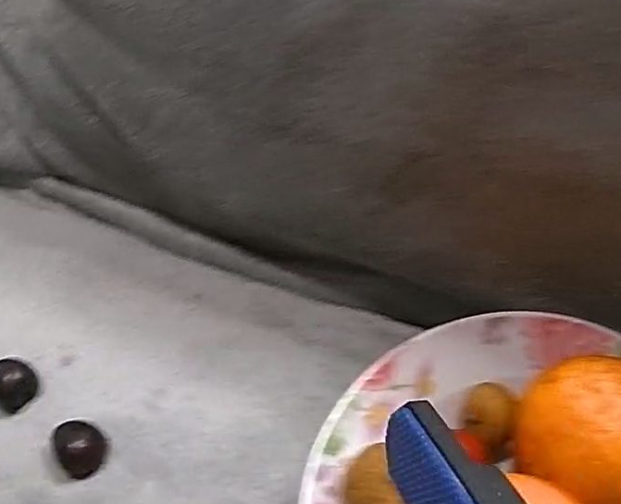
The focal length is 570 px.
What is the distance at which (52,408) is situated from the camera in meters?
0.233

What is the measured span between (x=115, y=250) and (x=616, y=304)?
26.8 centimetres

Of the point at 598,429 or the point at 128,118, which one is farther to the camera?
the point at 128,118

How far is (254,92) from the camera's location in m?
0.232

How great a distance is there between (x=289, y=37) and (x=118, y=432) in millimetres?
177

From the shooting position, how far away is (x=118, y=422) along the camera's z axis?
22.9 cm

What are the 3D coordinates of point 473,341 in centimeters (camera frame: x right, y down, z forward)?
(7.0, 3.7, 23.2)

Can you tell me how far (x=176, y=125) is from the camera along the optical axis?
26.7 cm

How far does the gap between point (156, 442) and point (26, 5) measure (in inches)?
9.42

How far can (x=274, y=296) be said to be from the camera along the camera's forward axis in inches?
11.48

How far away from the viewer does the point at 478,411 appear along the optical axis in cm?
20.6

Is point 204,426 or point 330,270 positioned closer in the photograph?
point 204,426

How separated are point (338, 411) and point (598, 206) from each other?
124 millimetres

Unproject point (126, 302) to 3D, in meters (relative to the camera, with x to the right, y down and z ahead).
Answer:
(-0.096, 0.027, 0.286)

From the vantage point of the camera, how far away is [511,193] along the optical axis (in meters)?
0.209

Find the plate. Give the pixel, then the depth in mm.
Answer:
(335, 433), 197 mm

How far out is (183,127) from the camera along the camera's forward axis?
26.6cm

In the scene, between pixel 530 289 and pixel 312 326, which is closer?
pixel 530 289
